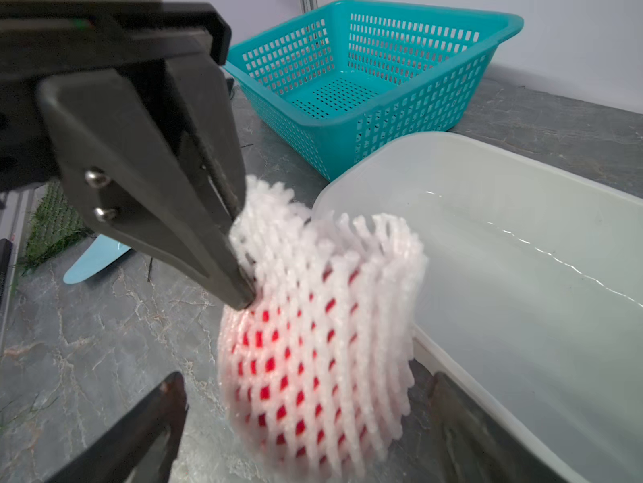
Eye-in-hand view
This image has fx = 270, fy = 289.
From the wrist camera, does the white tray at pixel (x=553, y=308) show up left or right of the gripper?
right

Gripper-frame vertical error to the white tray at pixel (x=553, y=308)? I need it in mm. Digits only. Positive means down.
43

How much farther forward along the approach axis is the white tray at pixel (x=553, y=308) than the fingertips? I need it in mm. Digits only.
91

